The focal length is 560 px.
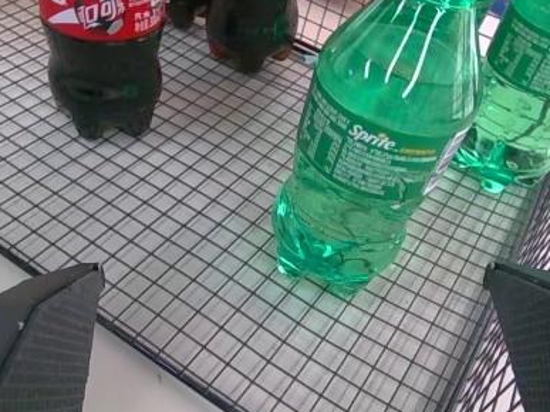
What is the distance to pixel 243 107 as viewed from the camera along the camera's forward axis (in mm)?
376

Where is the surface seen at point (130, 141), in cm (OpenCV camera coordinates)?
(-8.6, -3.8, 33.1)

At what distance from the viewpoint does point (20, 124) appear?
0.326 m

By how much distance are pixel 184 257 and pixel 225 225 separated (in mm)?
33

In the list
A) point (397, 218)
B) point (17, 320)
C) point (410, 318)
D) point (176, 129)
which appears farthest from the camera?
point (176, 129)

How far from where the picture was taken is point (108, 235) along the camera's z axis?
0.916 ft

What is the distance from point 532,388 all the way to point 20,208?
0.845 ft

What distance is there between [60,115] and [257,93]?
0.430 ft

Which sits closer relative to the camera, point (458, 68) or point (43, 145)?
point (458, 68)

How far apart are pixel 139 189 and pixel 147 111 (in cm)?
4.7

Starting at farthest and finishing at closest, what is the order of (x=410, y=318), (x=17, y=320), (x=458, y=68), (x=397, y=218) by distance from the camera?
(x=410, y=318)
(x=397, y=218)
(x=458, y=68)
(x=17, y=320)

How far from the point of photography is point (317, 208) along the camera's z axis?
234mm

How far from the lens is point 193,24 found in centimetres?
43.3

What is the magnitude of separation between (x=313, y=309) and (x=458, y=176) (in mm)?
152

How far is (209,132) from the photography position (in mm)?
352

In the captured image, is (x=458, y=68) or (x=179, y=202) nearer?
(x=458, y=68)

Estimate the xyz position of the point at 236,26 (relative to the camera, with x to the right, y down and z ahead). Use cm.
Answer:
(-2.5, -11.5, 36.4)

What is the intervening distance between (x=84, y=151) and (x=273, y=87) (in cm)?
14.3

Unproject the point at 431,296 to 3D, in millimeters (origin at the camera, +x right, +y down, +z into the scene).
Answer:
(81, 47, 293)

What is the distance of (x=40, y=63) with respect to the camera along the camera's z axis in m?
0.372

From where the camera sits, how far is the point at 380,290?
0.949 ft

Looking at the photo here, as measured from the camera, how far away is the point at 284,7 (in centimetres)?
36.6

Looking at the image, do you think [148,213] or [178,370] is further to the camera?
[148,213]
